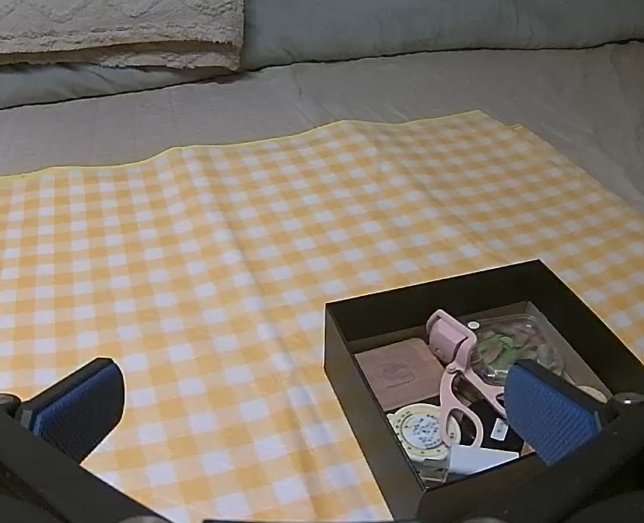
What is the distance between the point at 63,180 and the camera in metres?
0.701

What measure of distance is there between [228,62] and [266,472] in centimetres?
81.1

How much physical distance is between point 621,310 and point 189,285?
16.97 inches

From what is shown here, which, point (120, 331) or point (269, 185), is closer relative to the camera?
point (120, 331)

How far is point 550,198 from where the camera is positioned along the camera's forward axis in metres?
0.710

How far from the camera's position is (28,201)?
656 millimetres

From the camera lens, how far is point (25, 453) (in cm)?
7.6

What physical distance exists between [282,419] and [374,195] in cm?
35.5

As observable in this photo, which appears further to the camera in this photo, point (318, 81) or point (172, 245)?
point (318, 81)

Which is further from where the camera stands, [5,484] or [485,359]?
[485,359]

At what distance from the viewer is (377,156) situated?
2.521 feet

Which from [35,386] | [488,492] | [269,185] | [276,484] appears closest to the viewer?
[488,492]

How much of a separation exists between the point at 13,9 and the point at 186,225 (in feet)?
1.861

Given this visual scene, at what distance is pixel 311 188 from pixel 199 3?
0.469m

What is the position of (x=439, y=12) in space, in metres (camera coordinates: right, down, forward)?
(0.265, -0.552, 1.184)

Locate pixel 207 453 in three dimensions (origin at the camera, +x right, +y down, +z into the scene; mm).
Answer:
(-81, 139, 392)

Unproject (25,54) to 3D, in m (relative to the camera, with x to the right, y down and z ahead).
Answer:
(-0.517, -0.354, 0.861)

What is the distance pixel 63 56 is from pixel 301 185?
0.542m

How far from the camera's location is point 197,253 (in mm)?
599

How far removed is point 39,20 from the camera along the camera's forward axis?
84.2cm

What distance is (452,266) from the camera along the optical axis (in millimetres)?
582

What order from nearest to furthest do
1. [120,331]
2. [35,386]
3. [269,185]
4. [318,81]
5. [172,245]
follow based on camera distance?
1. [35,386]
2. [120,331]
3. [172,245]
4. [269,185]
5. [318,81]

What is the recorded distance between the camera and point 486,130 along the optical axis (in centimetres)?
87.1
